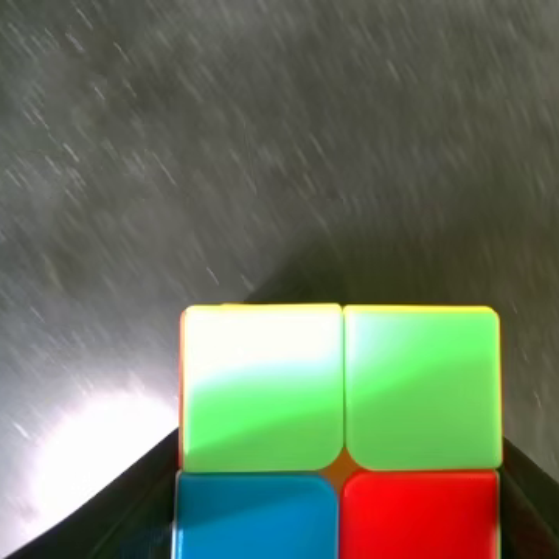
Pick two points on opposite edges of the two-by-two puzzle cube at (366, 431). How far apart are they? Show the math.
Physical size ≈ 5.2 cm
Opposite edges: (180, 431), (500, 431)
Apparent size = 500 - 180 = 320 px
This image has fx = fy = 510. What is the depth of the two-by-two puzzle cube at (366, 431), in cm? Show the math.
Distance from the camera = focal length · physical size / apparent size = 510 · 5.2 / 320 = 8.3 cm
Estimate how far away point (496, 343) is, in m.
0.086
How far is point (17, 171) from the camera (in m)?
0.129
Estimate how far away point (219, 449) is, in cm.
8.1
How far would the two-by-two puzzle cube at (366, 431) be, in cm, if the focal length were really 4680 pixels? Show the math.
Distance from the camera = focal length · physical size / apparent size = 4680 · 5.2 / 320 = 76.0 cm
